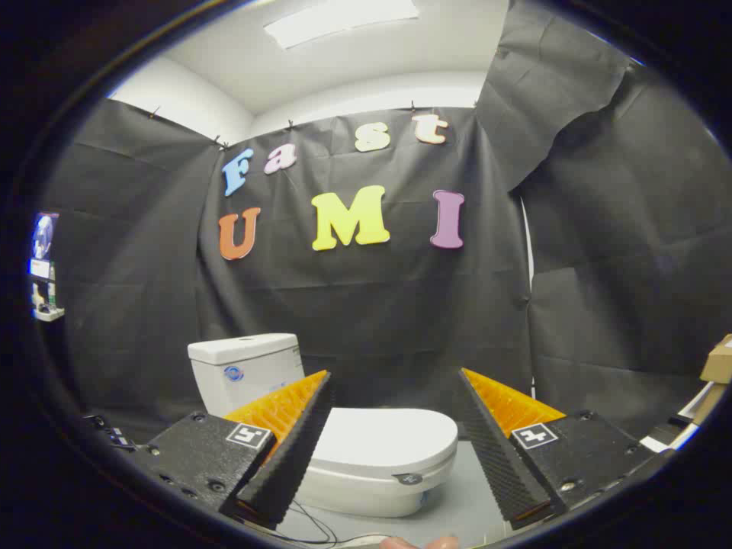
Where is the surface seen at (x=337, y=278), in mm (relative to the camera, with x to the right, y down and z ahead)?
(-144, 24, 1232)

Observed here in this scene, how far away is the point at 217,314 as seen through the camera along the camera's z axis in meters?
1.392

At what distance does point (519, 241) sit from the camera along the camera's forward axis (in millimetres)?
907

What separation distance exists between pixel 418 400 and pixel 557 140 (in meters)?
1.461

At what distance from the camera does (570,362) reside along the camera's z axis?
0.599 metres

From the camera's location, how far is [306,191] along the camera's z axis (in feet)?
4.214

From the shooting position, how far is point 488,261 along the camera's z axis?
103.9 centimetres

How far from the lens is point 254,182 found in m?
1.401

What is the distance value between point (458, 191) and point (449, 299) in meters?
0.615

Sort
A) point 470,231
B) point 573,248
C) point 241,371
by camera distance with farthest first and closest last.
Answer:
1. point 470,231
2. point 573,248
3. point 241,371

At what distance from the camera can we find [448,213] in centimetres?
110.3

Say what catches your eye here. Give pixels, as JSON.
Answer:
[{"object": "thin cable", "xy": [332, 536]}, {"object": "white lid", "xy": [391, 442]}]

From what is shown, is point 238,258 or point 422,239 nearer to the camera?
point 422,239

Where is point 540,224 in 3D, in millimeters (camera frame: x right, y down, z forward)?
(697, -239, 788)

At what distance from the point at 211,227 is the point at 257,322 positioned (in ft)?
2.604

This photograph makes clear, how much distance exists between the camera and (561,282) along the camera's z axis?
2.273ft

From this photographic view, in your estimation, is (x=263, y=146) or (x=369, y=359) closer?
(x=369, y=359)

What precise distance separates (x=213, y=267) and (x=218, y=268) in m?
0.036
